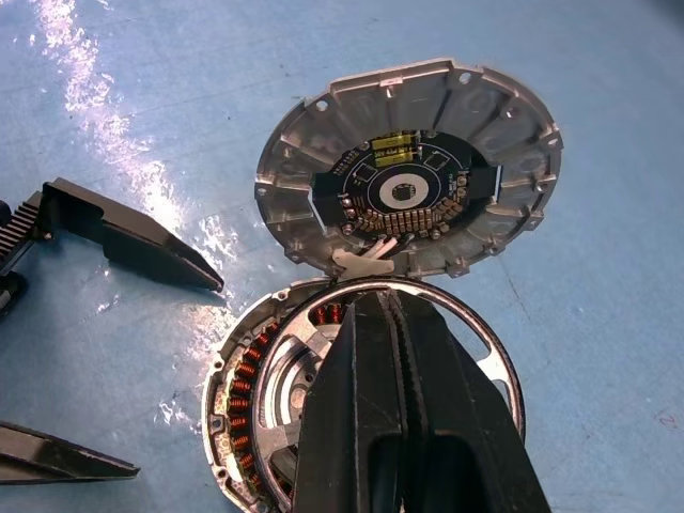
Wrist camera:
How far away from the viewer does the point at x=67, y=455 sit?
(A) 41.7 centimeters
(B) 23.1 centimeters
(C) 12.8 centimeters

C

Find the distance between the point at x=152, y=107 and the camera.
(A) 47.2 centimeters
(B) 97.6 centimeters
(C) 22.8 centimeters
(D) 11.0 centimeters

C

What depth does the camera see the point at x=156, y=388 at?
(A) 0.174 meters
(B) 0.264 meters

A

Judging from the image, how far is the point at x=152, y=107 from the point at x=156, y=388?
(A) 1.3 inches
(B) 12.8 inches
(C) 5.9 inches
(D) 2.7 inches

C

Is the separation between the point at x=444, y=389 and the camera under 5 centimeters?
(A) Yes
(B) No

B

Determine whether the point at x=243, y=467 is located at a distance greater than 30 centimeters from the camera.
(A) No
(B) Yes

A

